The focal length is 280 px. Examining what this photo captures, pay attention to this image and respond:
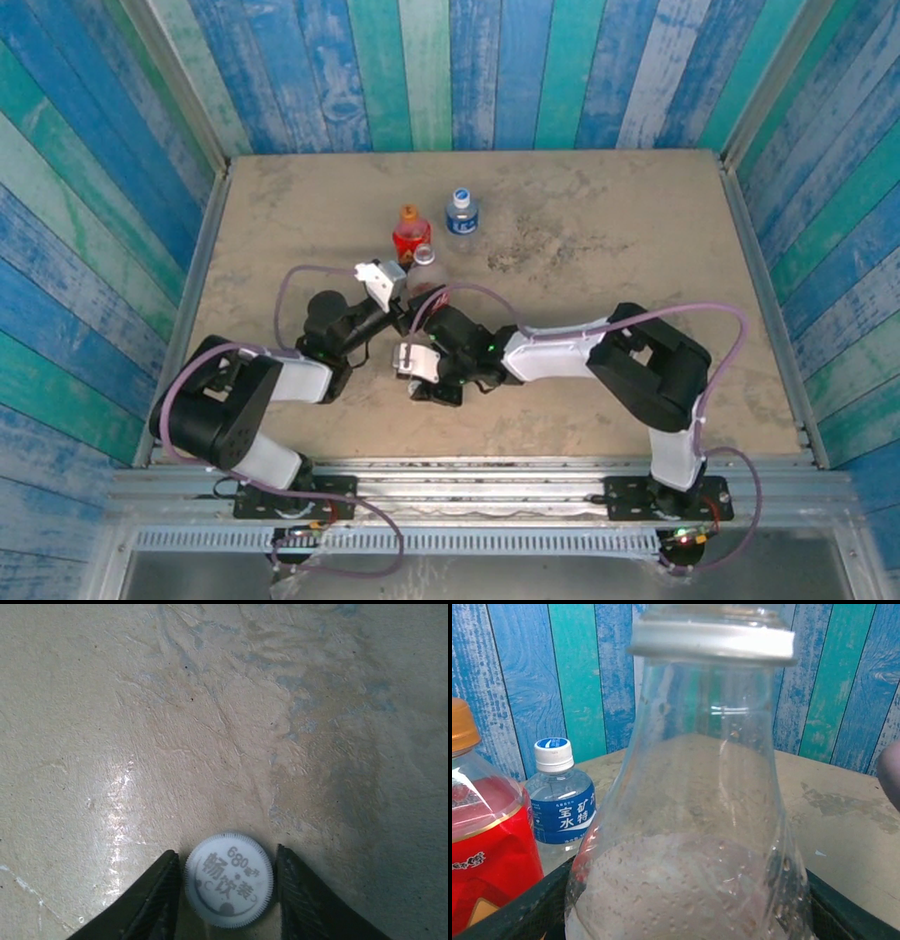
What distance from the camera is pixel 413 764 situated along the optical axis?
10.5 cm

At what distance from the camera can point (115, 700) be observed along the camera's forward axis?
11.5 centimetres

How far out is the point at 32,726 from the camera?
0.114m

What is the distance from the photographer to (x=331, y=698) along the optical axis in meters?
0.112

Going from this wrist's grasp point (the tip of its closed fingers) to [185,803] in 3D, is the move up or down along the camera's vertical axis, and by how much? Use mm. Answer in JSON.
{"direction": "up", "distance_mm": 20}

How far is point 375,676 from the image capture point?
4.49 inches

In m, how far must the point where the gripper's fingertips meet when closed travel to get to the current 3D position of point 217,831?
0.012

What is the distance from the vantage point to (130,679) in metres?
0.117

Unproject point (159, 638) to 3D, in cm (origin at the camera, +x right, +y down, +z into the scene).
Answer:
(-2.9, -5.9, 12.1)

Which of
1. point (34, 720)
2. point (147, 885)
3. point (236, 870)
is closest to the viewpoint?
point (147, 885)

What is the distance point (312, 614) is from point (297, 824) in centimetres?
9.3

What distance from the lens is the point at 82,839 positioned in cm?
10.2

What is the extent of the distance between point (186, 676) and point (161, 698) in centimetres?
1.5

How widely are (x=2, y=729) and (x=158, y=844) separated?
0.272 feet

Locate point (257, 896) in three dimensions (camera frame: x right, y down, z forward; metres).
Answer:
(0.011, 0.040, 0.088)

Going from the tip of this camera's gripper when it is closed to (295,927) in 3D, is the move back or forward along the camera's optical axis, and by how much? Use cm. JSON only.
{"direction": "back", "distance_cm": 1.7}

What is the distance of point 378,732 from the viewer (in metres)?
0.108

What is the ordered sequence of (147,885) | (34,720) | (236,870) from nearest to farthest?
(147,885) → (236,870) → (34,720)

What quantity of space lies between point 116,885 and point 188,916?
28 mm

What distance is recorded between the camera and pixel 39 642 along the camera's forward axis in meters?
0.123

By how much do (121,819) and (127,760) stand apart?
2.3cm

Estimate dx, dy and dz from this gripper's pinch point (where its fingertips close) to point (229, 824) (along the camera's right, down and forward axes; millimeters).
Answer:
(0, -13, 6)

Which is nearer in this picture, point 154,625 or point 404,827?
point 404,827

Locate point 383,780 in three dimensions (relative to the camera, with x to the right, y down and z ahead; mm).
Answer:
(61, 4, 104)

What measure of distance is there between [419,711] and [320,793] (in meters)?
0.054

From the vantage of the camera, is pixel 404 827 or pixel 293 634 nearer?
pixel 404 827

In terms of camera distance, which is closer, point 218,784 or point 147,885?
point 147,885
